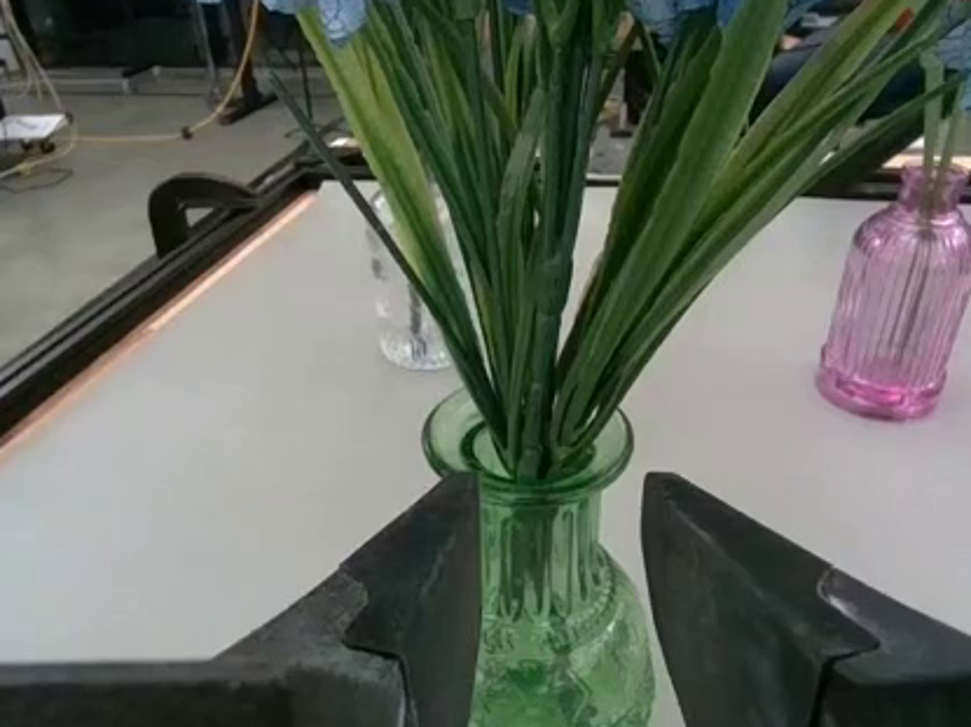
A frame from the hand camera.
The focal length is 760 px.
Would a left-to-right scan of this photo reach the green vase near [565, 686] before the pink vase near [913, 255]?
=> Yes
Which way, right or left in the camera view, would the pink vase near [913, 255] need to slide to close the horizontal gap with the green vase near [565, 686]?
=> Left
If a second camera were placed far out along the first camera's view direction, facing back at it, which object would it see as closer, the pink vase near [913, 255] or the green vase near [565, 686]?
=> The pink vase
